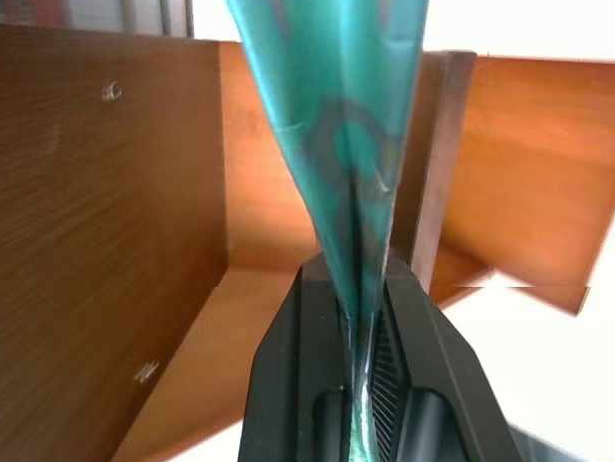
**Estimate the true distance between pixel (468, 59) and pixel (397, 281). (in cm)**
Around 15.1 cm, point to point.

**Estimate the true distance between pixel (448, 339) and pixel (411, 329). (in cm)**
Around 0.7 cm, point to point.

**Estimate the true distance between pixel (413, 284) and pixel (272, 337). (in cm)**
Around 2.9 cm, point to point.

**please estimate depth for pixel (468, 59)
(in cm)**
Roughly 18.3 cm.

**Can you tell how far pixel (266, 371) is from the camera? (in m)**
Estimated at 0.064 m.

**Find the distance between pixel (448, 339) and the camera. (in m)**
Somewhere near 0.067 m.

